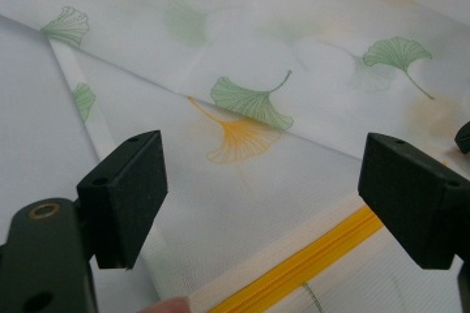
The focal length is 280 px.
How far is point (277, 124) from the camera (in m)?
0.16
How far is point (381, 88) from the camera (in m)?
0.19
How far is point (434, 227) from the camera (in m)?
0.07
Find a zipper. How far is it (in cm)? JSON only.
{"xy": [307, 260], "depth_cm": 12.5}
